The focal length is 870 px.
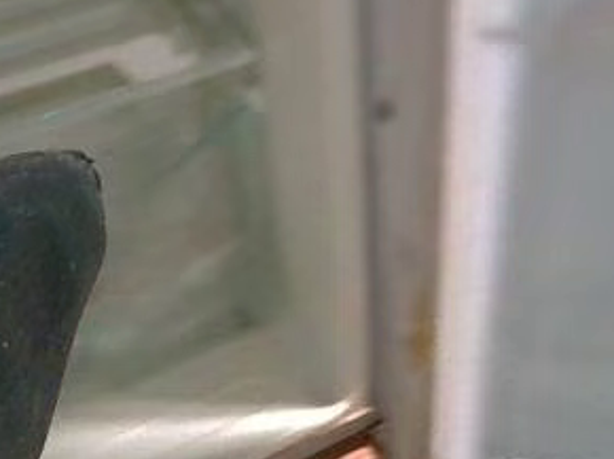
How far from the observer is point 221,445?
54.2 centimetres

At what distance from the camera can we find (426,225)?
1.214 feet

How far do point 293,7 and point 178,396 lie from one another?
11.36 inches

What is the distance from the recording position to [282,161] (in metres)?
0.482

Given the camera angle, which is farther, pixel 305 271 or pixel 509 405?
pixel 305 271

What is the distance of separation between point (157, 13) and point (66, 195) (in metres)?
0.357

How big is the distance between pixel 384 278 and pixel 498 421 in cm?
10.8

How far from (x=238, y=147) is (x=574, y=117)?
0.922 feet

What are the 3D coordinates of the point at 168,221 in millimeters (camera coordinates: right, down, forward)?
(-79, -5, 498)

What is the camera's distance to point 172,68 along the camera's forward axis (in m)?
0.423

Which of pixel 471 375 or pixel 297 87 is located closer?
pixel 471 375

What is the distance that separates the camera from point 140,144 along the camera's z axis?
1.473 ft

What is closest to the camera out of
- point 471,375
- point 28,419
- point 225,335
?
point 28,419

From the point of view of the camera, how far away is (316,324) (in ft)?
1.792

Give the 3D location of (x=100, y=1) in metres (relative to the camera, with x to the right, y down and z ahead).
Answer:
(-0.106, -0.117, 0.438)

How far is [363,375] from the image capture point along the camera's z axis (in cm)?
52.9

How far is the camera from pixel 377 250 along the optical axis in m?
0.411

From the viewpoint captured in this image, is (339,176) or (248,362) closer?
(339,176)

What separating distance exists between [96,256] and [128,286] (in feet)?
1.386

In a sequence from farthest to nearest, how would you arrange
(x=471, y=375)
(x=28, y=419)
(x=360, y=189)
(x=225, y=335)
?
(x=225, y=335), (x=360, y=189), (x=471, y=375), (x=28, y=419)

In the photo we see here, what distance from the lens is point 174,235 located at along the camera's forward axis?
50.9 cm

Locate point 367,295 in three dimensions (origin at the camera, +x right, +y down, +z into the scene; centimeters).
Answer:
(3.1, 3.3, 45.4)

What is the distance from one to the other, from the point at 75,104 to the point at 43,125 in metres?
0.018
